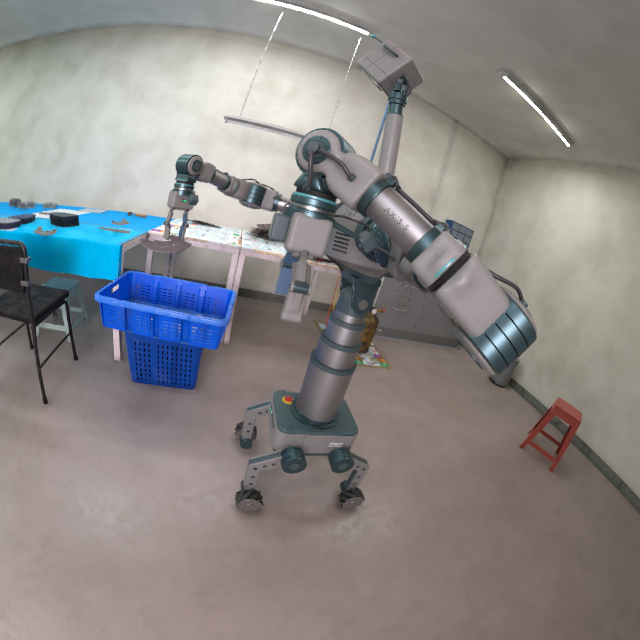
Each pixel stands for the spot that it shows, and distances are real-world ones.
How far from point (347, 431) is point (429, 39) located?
2.856 meters

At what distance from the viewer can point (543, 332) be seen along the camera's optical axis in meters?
2.585

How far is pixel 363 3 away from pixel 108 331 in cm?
313.2

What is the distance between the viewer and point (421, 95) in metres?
2.514

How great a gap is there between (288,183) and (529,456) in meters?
3.357

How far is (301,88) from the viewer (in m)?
2.320

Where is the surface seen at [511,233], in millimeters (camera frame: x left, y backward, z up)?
(-2544, -3135, 1149)

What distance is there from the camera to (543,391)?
2454 mm

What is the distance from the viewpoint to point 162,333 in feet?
3.850

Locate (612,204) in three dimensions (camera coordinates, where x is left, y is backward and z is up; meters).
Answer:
(-3.067, -1.726, 1.211)

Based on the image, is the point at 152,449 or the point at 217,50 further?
the point at 217,50

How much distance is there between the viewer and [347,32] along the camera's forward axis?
5.474 ft

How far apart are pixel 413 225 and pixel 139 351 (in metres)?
1.483

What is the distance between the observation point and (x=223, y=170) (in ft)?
8.285

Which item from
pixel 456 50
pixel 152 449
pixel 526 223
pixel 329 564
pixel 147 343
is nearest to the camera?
pixel 329 564

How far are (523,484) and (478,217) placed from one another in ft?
11.152

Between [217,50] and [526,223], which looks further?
[526,223]

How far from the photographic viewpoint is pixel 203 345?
1.236m

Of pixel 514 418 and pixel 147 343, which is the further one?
pixel 514 418

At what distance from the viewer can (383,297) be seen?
2.909 metres

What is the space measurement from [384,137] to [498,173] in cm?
382.8

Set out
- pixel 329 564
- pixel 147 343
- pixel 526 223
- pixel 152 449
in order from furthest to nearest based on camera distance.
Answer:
pixel 526 223
pixel 147 343
pixel 152 449
pixel 329 564

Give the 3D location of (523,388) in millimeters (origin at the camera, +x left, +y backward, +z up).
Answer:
(-2360, -2709, -794)
